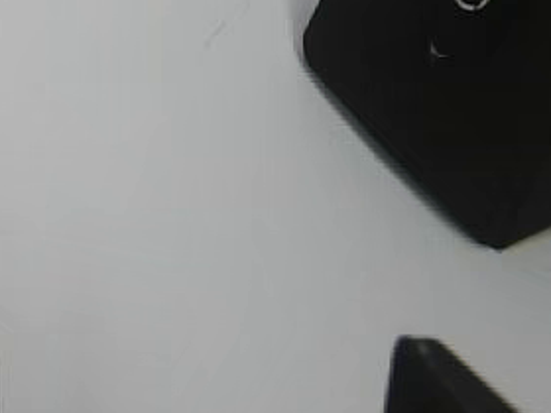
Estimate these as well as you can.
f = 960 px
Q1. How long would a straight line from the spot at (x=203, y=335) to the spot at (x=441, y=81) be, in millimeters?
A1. Roughly 149 millimeters in a straight line.

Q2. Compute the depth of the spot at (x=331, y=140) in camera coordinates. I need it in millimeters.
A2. Roughly 472 millimeters from the viewpoint.

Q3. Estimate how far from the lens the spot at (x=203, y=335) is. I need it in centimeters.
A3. About 39 centimeters.

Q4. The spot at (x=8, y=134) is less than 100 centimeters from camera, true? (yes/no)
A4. yes

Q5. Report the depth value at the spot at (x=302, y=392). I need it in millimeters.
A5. That's 382 millimeters.

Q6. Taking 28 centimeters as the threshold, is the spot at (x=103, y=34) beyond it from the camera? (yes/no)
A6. yes

